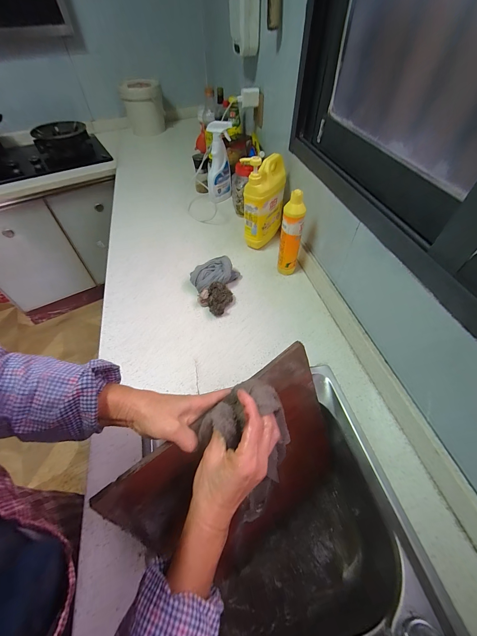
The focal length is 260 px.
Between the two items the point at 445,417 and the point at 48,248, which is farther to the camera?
the point at 48,248

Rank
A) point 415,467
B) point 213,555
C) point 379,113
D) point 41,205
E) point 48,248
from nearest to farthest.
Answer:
point 213,555 < point 415,467 < point 379,113 < point 41,205 < point 48,248

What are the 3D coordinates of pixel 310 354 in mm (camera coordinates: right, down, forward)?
(167, 85, 598)

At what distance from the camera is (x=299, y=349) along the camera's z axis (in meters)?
0.38

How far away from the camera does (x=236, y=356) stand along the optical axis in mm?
601

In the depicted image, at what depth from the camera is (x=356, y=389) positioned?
21.48 inches

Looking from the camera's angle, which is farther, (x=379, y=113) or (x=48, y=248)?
(x=48, y=248)

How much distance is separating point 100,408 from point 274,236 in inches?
28.60

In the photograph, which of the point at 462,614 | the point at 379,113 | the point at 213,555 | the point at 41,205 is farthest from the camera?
the point at 41,205

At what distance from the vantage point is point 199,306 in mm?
695

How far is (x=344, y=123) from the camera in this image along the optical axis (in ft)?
1.89

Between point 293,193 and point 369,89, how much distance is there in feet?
0.81

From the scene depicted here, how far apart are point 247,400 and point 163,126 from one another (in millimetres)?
1789

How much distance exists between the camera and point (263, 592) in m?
0.47

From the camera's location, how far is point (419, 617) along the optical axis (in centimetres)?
34.9

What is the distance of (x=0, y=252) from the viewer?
4.282 feet

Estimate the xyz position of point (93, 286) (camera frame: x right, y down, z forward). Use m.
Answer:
(-0.915, -0.201, 1.634)

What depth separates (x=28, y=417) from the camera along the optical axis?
0.30 m

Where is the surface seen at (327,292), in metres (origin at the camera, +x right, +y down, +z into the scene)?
(0.233, -0.068, 0.682)

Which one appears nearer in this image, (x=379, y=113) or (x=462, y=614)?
(x=462, y=614)

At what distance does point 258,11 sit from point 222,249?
69.2 cm

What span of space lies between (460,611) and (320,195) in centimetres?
76.6

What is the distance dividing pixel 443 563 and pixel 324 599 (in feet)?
0.69
